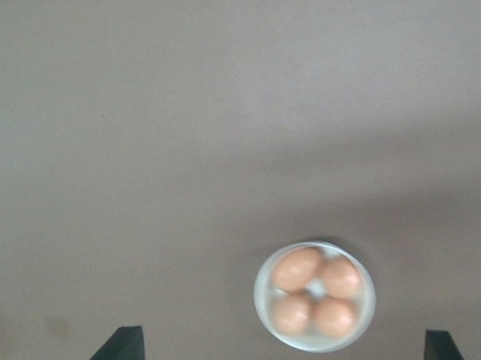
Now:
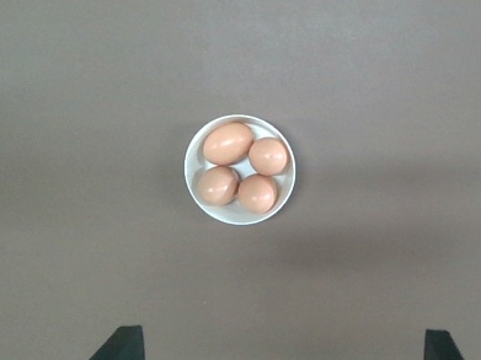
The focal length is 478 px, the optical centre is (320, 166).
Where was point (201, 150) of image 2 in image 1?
[271, 280]
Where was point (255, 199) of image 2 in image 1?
[332, 324]
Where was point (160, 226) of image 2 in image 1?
[236, 353]
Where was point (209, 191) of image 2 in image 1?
[284, 321]
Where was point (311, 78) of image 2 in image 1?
[371, 188]
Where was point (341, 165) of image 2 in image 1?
[413, 271]
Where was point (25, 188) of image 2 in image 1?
[99, 330]
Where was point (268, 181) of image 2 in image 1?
[343, 303]
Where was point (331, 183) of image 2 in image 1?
[405, 290]
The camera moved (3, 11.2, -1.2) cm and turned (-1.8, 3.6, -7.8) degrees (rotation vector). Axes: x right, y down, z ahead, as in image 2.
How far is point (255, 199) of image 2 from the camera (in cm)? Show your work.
Match in image 1: (332, 324)
Lens distortion: small
Without the rotation = (332, 324) rotated by (1.8, -3.6, 7.8) degrees = (282, 306)
Parallax in y = 306 - 199 = 107 px
Pixels from centre = 306 - 166 = 140 px
Depth = (focal length * move down - pixels from centre * move ahead) / parallax = (478 * 11.2 - 140 * (-1.2)) / 107 = (5353.6 - (-168)) / 107 = 5521.6 / 107 = 51.6 cm
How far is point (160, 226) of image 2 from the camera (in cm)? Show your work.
Match in image 1: (236, 353)
Lens distortion: small
Without the rotation = (236, 353) rotated by (1.8, -3.6, 7.8) degrees = (182, 323)
Parallax in y = 323 - 226 = 97 px
Pixels from centre = 323 - 166 = 157 px
Depth = (focal length * move down - pixels from centre * move ahead) / parallax = (478 * 11.2 - 157 * (-1.2)) / 97 = (5353.6 - (-188.4)) / 97 = 5542 / 97 = 57.1 cm
